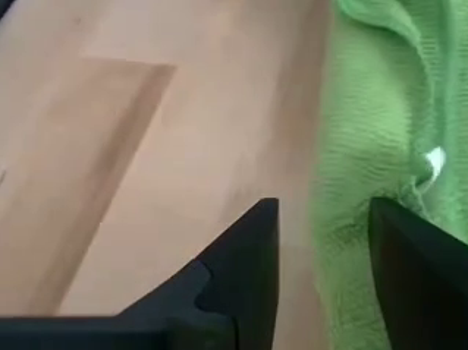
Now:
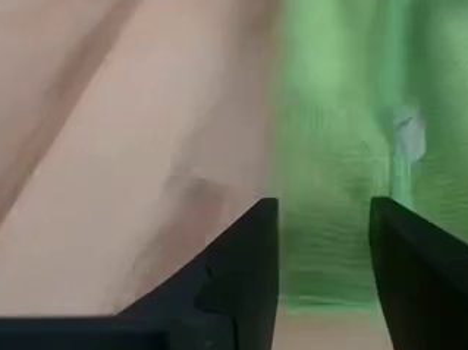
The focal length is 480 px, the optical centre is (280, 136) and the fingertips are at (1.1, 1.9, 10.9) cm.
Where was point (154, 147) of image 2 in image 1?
[200, 210]
